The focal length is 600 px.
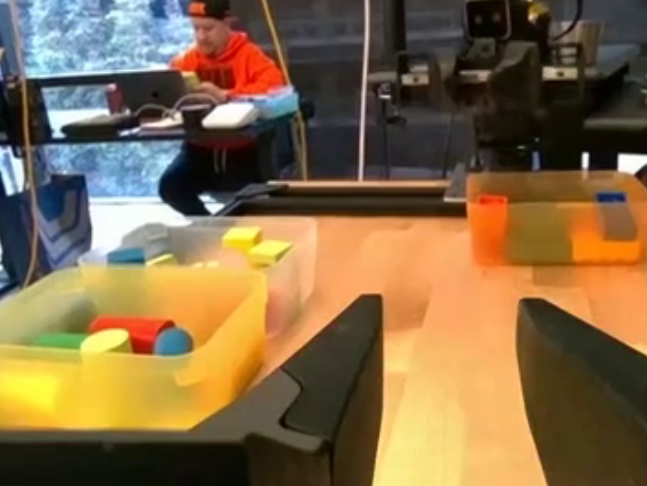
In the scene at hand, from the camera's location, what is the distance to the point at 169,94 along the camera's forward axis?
2546mm

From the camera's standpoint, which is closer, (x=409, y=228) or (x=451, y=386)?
(x=451, y=386)

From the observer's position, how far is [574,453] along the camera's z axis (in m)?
0.078

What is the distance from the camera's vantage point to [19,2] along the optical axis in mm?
3746

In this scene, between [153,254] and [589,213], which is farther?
[153,254]

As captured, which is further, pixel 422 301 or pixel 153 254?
pixel 153 254

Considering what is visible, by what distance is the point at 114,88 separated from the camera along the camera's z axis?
266.2 centimetres

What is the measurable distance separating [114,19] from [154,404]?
147.68 inches

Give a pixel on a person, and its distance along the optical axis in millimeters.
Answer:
(217, 63), 2956 millimeters

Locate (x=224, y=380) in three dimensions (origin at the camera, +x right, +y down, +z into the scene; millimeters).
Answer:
(-64, 91, 404)

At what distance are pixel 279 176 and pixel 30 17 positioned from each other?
2.253 metres

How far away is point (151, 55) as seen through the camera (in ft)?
11.988

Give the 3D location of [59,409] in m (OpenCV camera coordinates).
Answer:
(-0.170, 0.108, 0.406)

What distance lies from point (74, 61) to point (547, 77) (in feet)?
12.387

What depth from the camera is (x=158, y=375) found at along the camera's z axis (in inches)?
14.57

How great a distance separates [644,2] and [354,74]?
1.684m

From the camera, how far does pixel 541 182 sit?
676 mm

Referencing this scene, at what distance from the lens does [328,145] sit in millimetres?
3599
